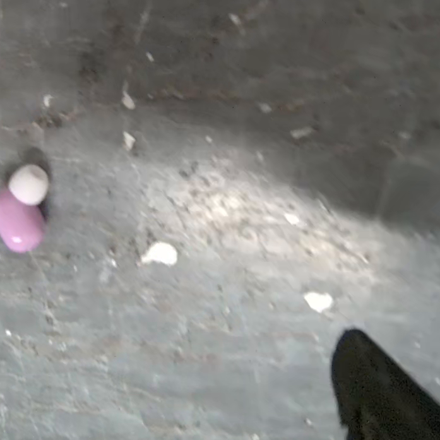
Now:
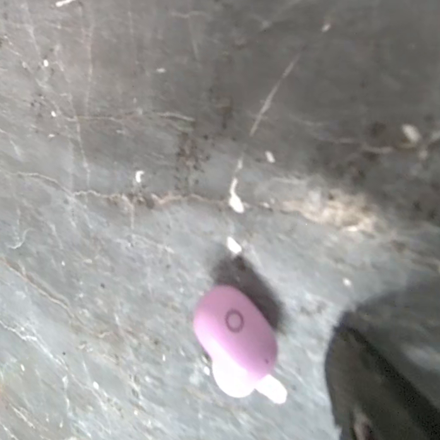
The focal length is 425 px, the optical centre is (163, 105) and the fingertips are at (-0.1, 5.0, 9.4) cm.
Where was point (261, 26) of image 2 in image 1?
out of view
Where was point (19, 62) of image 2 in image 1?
out of view
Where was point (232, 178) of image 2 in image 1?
[124, 81]
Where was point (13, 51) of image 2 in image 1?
out of view
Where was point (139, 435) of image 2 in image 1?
[54, 365]
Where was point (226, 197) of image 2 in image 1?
[120, 98]
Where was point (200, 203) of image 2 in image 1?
[100, 110]
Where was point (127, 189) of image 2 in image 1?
[36, 115]
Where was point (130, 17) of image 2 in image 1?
out of view
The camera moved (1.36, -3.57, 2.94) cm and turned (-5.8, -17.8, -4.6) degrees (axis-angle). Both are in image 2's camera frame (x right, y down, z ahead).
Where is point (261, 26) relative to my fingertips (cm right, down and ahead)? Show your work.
In image 1: out of view, so can't triangulate
Estimated depth ≈ 8.4 cm
Right of the camera = (x - centre x) · depth / focal length = (261 - 163) · 8.4 / 425 = 1.9 cm
Down from the camera = (y - centre y) · depth / focal length = (26 - 105) · 8.4 / 425 = -1.6 cm
Offset = (right, down, depth) - fingertips = (1.9, -1.6, 8.4) - (-0.1, 5.0, 9.4) = (2.0, -6.6, -1.0) cm
Between the fingers? no
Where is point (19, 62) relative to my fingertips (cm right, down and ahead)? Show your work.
In image 1: out of view, so can't triangulate
Estimated depth ≈ 13.0 cm
Right of the camera = (x - centre x) · depth / focal length = (19 - 163) · 13.0 / 425 = -4.4 cm
Down from the camera = (y - centre y) · depth / focal length = (62 - 105) · 13.0 / 425 = -1.3 cm
Offset = (right, down, depth) - fingertips = (-4.4, -1.3, 13.0) - (-0.1, 5.0, 9.4) = (-4.3, -6.3, 3.6) cm
Between the fingers? no
